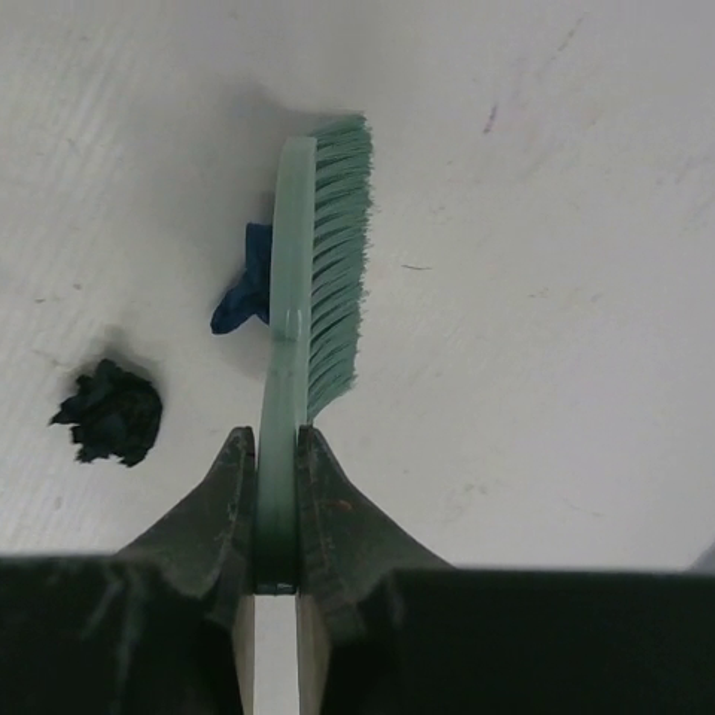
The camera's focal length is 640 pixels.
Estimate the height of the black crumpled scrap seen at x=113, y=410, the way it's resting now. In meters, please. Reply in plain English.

Its top is 0.016 meters up.

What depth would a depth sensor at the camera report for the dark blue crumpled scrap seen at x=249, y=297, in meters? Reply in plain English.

The dark blue crumpled scrap seen at x=249, y=297 sits about 0.275 meters away.

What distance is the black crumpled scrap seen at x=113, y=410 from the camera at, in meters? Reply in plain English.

Looks like 0.274 meters.

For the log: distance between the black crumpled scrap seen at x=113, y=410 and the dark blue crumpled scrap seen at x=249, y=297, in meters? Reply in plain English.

Somewhere around 0.075 meters.

